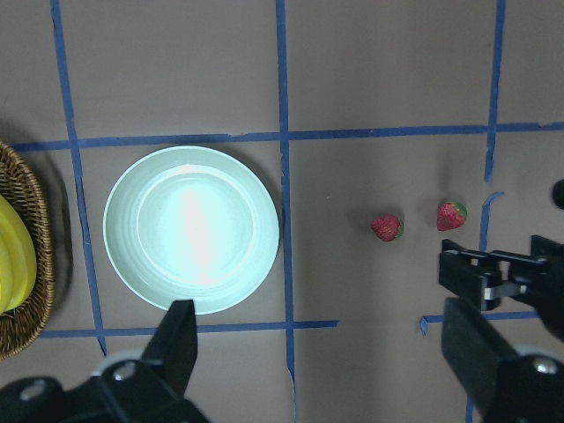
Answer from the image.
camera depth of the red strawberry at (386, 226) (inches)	18.2
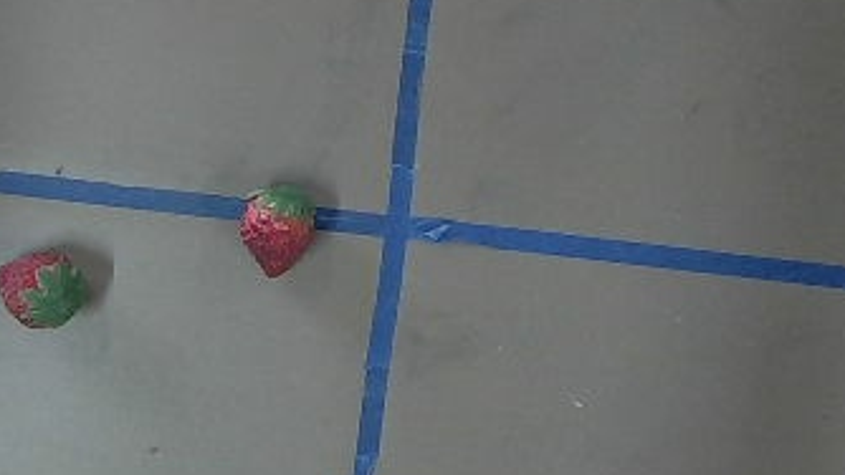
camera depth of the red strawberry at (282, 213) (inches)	19.0
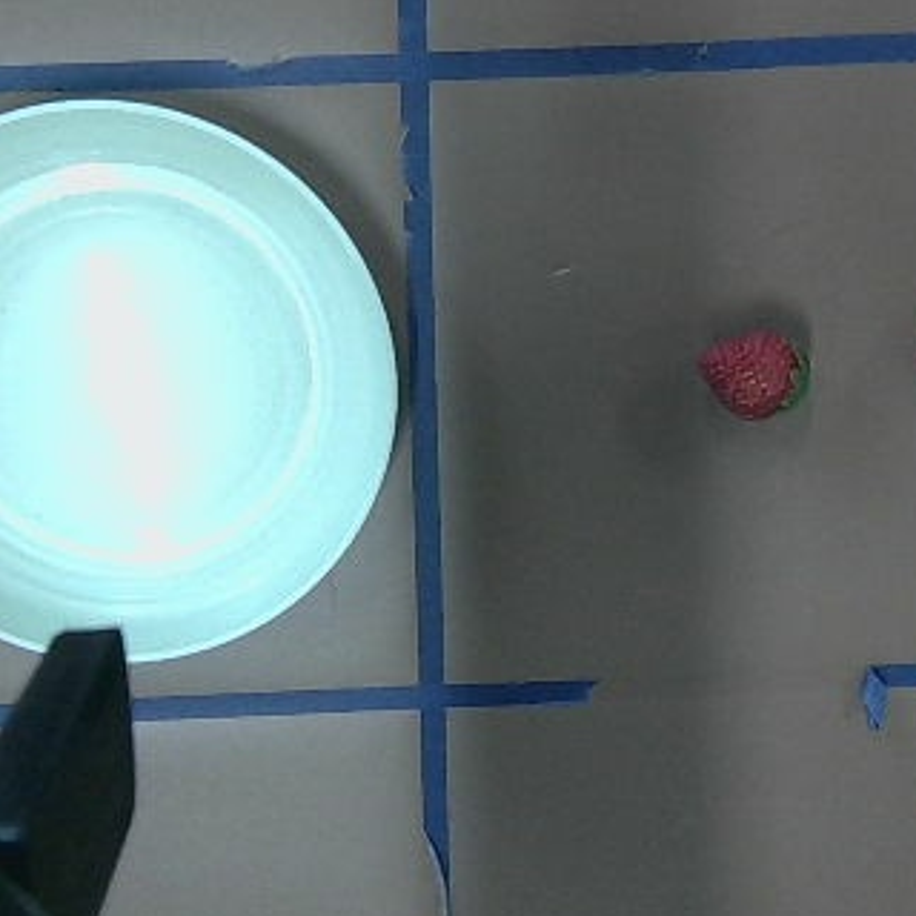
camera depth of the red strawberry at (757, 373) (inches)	17.9
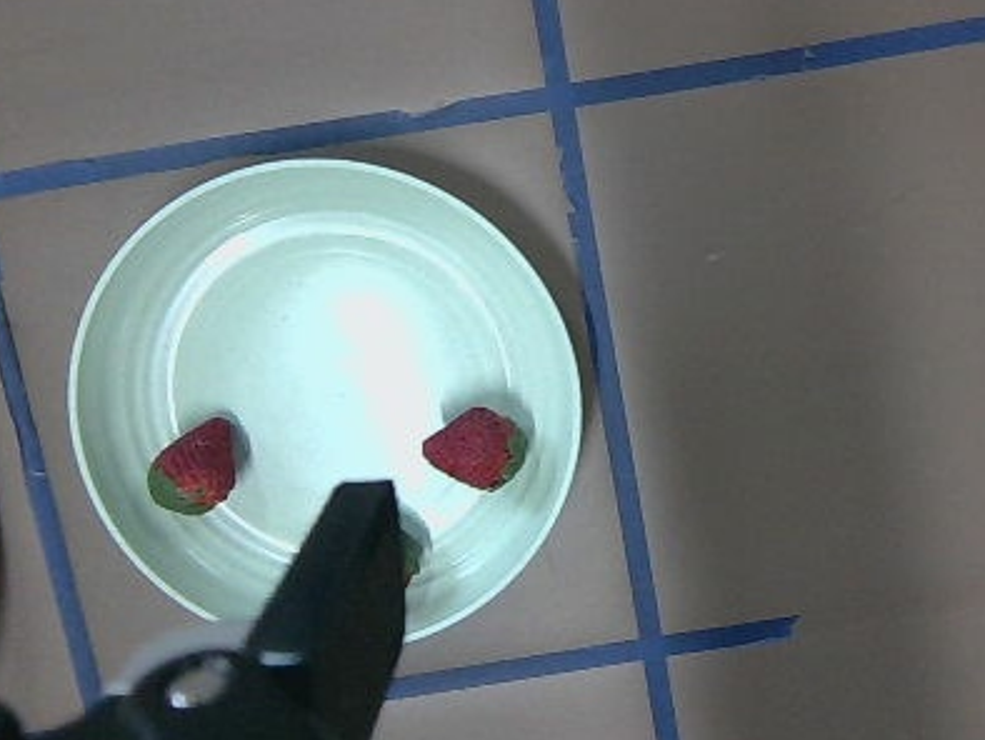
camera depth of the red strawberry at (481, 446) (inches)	17.8
